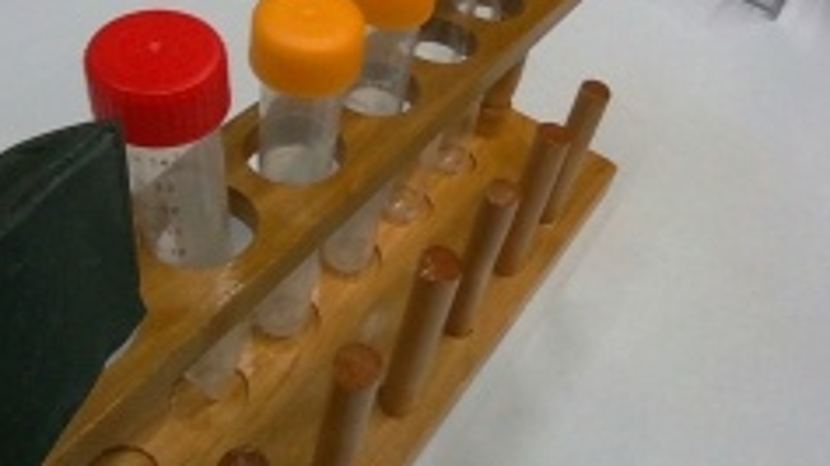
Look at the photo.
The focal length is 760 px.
[request] is the red cap at column 152, row 57 thinner than 0.01 m across
[reply] No.
